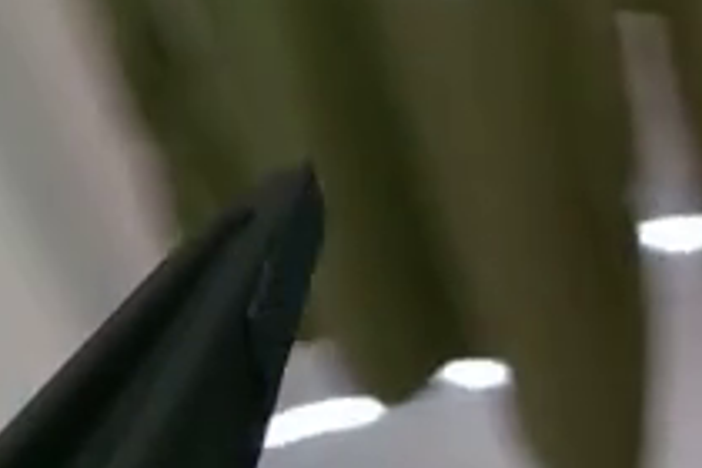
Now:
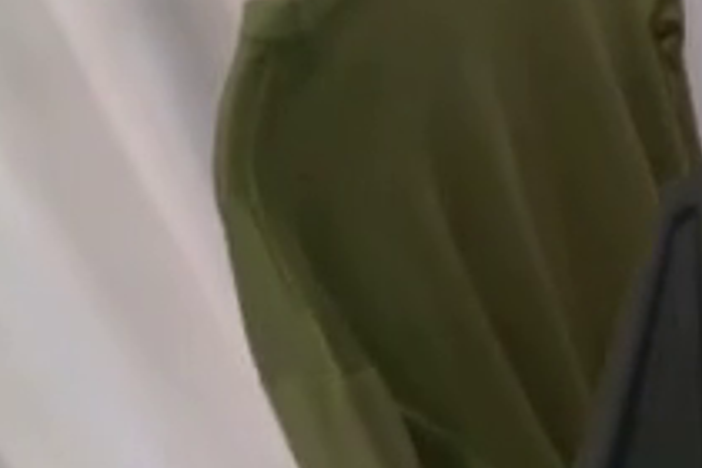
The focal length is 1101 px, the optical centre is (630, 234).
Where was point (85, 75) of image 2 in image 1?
out of view
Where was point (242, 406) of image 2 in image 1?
out of view
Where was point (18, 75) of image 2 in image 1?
out of view
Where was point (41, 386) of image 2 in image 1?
out of view
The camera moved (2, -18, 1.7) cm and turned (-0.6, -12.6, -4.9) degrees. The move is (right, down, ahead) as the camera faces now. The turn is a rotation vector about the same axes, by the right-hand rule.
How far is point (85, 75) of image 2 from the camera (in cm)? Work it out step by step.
In image 1: out of view, so can't triangulate
Depth ≈ 102.5 cm
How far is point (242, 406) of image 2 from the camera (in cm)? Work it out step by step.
In image 1: out of view, so can't triangulate
Depth ≈ 121.8 cm
